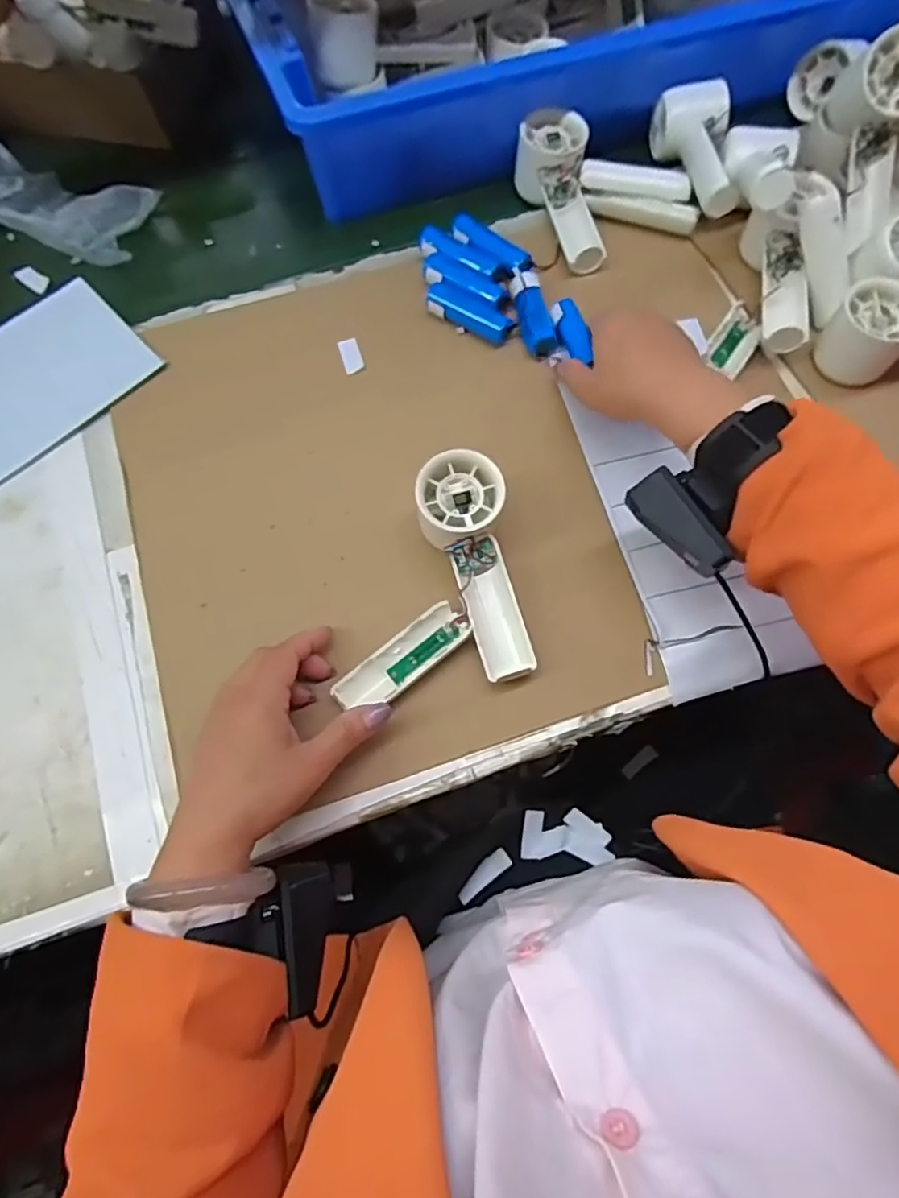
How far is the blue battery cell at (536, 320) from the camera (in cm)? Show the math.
Edges: (521, 270), (544, 359)
True size ≈ 7.4 cm
Size in the image = √((544 − 521)² + (359 − 270)²) = 92 px
Focal length ≈ 640 px
Distance from the camera = focal length × true size ÷ size in the image = 640 × 7.4 ÷ 92 = 51.5 cm
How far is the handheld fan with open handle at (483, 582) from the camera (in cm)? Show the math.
Edges: (486, 456), (342, 709)
True size ≈ 19.1 cm
Size in the image = √((486 − 342)² + (709 − 456)²) = 291 px
Distance from the camera = focal length × true size ÷ size in the image = 640 × 19.1 ÷ 291 = 42.0 cm
